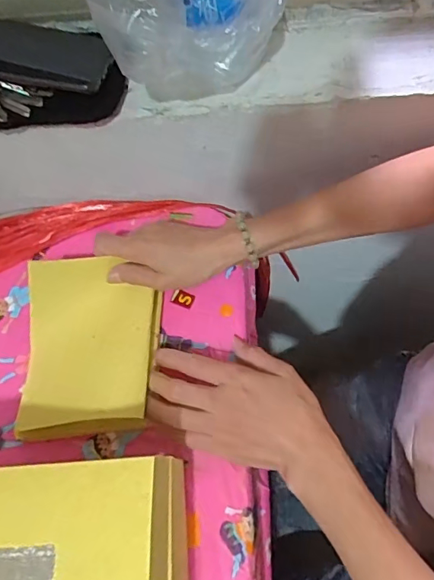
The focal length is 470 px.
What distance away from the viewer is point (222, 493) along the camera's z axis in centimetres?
42.0

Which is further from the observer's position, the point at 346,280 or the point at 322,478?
the point at 346,280

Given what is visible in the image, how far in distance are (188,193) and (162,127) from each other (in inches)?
4.41

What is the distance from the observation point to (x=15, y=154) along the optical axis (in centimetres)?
48.2

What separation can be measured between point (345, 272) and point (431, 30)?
1.321 feet

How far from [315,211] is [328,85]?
0.392 feet

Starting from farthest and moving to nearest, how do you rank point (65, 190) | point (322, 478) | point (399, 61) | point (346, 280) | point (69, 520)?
point (346, 280) > point (65, 190) > point (399, 61) > point (322, 478) > point (69, 520)

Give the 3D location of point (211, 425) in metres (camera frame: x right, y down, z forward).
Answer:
(-0.003, 0.107, 0.404)

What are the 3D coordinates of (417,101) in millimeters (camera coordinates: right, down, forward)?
(184, -172, 401)

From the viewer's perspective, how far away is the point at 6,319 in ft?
1.66

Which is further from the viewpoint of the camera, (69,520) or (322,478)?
(322,478)

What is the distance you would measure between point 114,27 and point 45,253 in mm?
286

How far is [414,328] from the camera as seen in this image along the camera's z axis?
978 millimetres

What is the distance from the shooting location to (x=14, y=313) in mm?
507

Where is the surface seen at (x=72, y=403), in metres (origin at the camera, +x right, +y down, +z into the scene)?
(-0.120, 0.092, 0.426)

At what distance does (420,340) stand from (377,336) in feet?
0.28

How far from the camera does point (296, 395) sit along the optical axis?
1.325 ft

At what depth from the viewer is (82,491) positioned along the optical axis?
1.017ft

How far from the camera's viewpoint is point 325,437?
382 mm

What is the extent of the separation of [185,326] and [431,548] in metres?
0.29

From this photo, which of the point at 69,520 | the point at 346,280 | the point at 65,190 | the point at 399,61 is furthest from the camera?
the point at 346,280

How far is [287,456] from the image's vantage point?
385 millimetres

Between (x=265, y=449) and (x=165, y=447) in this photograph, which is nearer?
(x=265, y=449)
